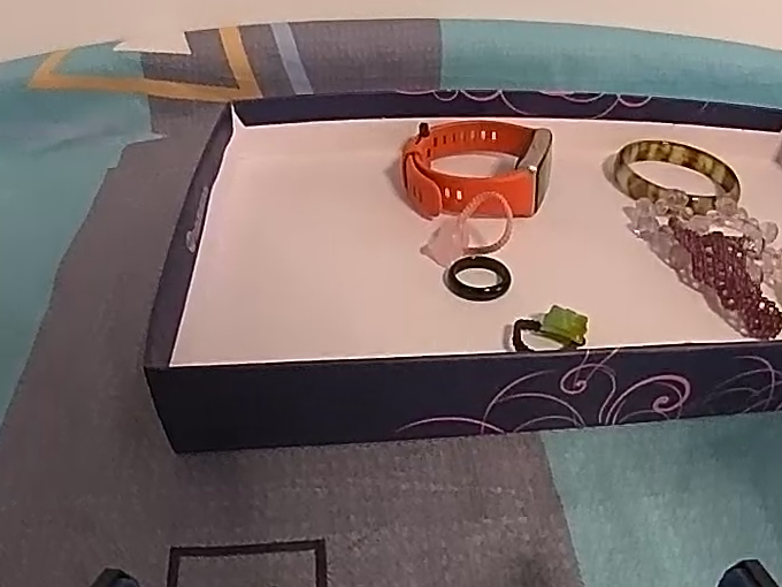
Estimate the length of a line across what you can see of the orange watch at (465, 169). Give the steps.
Physical size ≈ 5.9 cm
Edge pixels: (400, 169), (549, 169)
Size in the image = 549 - 400 = 149 px
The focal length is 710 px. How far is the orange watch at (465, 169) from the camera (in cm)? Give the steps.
Depth = focal length × physical size / size in the image = 710 × 5.9 / 149 = 28.1 cm
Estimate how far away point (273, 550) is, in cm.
17.0
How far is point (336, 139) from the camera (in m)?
0.315
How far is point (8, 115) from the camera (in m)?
0.348
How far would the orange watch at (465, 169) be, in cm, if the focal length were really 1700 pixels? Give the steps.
Depth = focal length × physical size / size in the image = 1700 × 5.9 / 149 = 67.3 cm
